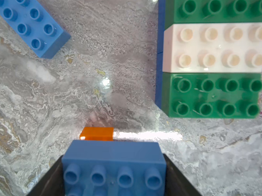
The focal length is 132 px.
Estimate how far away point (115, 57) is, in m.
0.133
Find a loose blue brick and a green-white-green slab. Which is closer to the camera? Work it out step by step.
Loose blue brick: at (26, 14), depth ≈ 11.3 cm
Green-white-green slab: at (216, 45), depth ≈ 9.1 cm
Depths: 9.1 < 11.3
Closer to the camera: green-white-green slab
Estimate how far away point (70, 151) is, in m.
0.085
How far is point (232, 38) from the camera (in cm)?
8.6
